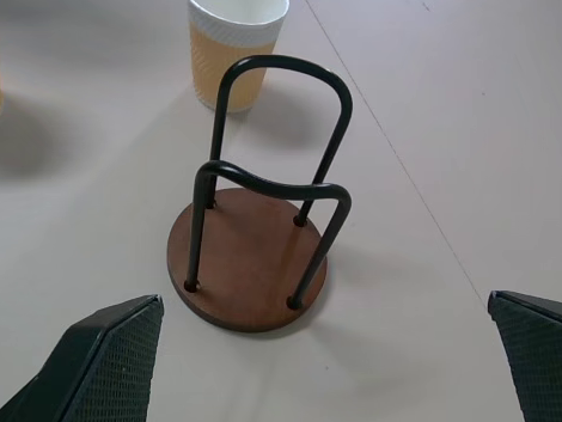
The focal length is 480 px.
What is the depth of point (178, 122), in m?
0.365
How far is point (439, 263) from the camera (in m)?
0.356
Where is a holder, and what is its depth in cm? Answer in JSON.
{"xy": [251, 258], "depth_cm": 30.9}
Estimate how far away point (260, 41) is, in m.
0.328
